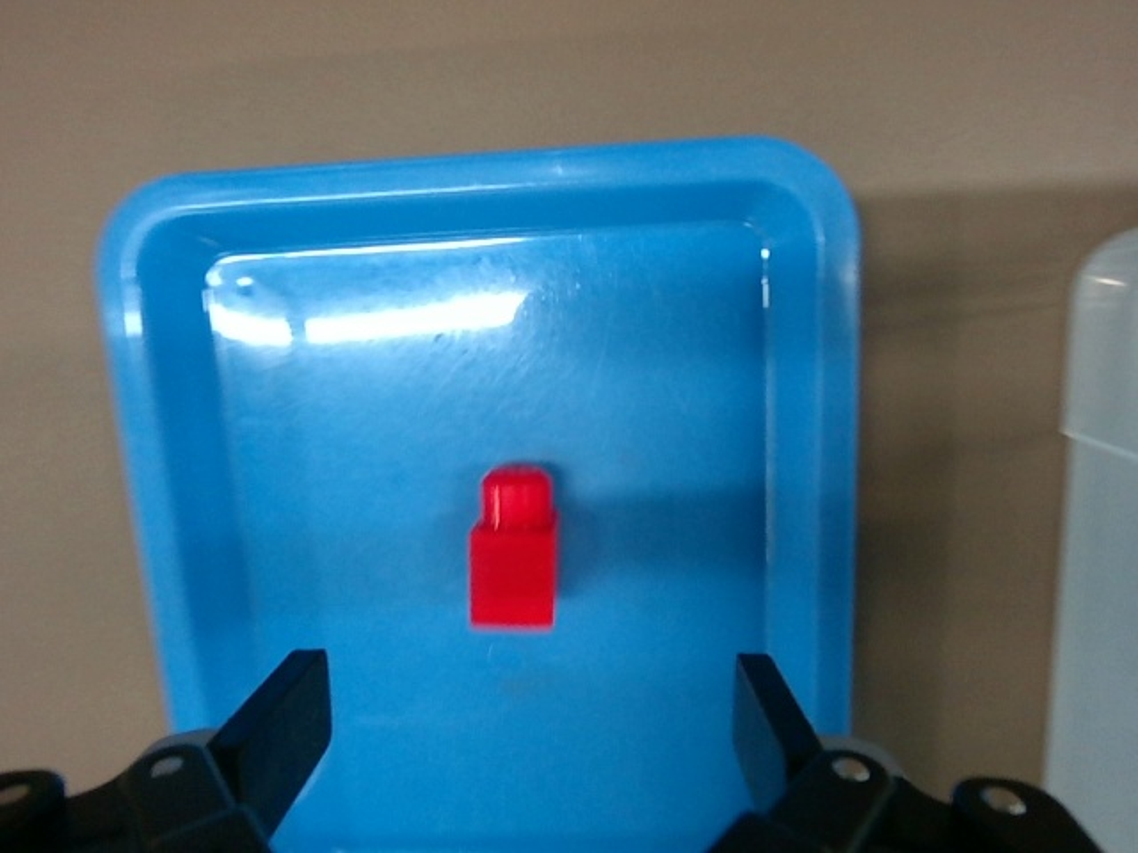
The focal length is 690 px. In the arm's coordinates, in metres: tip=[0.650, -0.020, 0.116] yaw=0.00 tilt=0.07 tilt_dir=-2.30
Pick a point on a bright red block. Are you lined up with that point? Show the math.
Bright red block: at (514, 551)
Spot straight below the gripper: (556, 575)
Gap right in the image ≈ -0.015 m
Gap up in the image ≈ 0.009 m
Image right, in the arm's axes = (cos(yaw), sin(yaw)) = (cos(0.00), sin(0.00)) = (1.000, 0.000)
Image up, in the arm's axes = (-sin(yaw), cos(yaw)) = (0.000, 1.000)
Move = gap right × image right + gap up × image up = -0.015 × (1.000, 0.000) + 0.009 × (0.000, 1.000) = (-0.015, 0.009) m
New position = tip + move = (0.650, -0.020) + (-0.015, 0.009) = (0.635, -0.011) m
Distance to move = √((-0.015)² + 0.009²) = 0.017 m
Lined up (within 0.02 m)? 0.017 < 0.02, so yes
